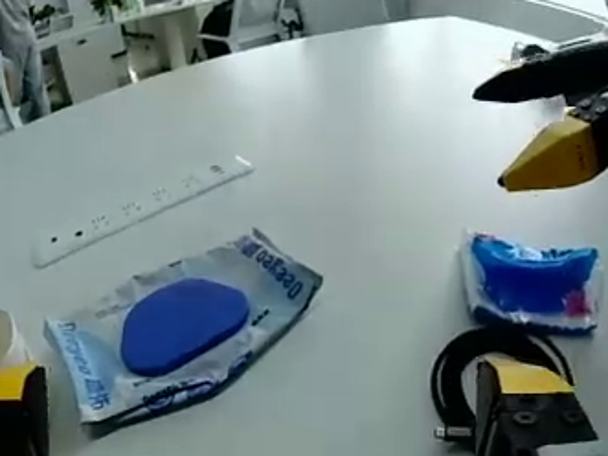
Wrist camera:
Who's farther from the camera here, point (210, 377) or point (434, 149)?
[A] point (434, 149) [B] point (210, 377)
=> [A] point (434, 149)
How far does point (507, 427) lie from the point of view of this shot?
[A] 7 centimetres [B] 3 centimetres [C] 16 centimetres [D] 2 centimetres
=> [A] 7 centimetres
quick q: point (243, 284) farther from cam than point (168, 160)?
[A] Yes [B] No
=> [B] No
Tell me if point (2, 22) is nearer to the camera than 310 centimetres.
[A] Yes [B] No
=> [A] Yes
Give me the depth of point (197, 302).
[A] 22 centimetres [B] 15 centimetres [C] 11 centimetres [D] 31 centimetres
=> [D] 31 centimetres
